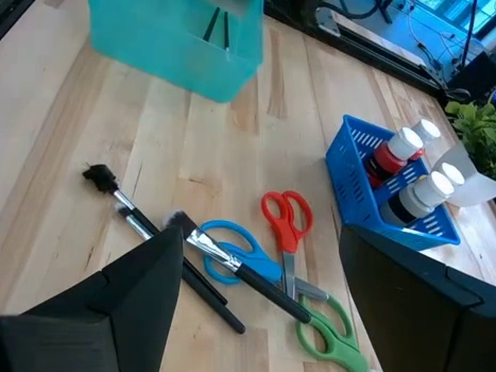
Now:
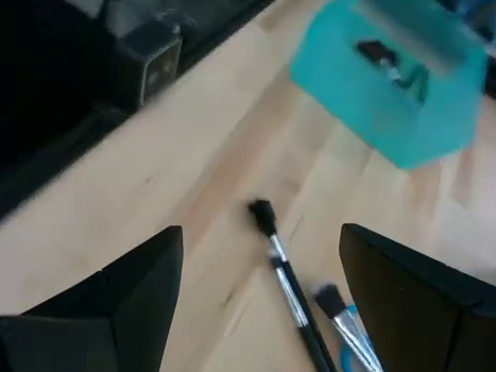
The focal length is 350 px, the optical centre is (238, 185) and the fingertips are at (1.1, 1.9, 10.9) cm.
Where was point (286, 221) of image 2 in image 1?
[126, 174]
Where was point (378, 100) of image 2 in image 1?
[185, 49]
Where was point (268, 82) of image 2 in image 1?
[72, 57]
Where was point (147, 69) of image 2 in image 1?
out of view
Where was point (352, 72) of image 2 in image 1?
[153, 29]
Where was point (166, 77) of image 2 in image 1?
out of view
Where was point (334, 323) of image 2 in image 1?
[189, 240]
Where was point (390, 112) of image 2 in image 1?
[198, 56]
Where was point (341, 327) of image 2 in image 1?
[196, 241]
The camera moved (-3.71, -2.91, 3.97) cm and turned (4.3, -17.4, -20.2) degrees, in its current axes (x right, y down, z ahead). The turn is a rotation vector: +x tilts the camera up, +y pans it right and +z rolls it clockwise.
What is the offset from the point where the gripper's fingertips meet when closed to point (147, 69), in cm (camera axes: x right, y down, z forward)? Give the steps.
Same point in image 1: out of view, so can't triangulate
Depth: about 22.9 cm
Right of the camera = (x - centre x) * depth / focal length = (147 - 238) * 22.9 / 350 = -6.0 cm
Down from the camera = (y - centre y) * depth / focal length = (69 - 185) * 22.9 / 350 = -7.6 cm
Offset = (right, down, depth) - fingertips = (-6.0, -7.6, 22.9) - (1.1, 1.9, 10.9) = (-7.1, -9.5, 12.0) cm
Between the fingers? no
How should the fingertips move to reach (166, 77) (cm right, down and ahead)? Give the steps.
Same point in image 1: out of view, so can't triangulate
Depth: about 26.3 cm
Right of the camera = (x - centre x) * depth / focal length = (166 - 238) * 26.3 / 350 = -5.4 cm
Down from the camera = (y - centre y) * depth / focal length = (77 - 185) * 26.3 / 350 = -8.1 cm
Offset = (right, down, depth) - fingertips = (-5.4, -8.1, 26.3) - (1.1, 1.9, 10.9) = (-6.5, -10.0, 15.4) cm
Between the fingers? no
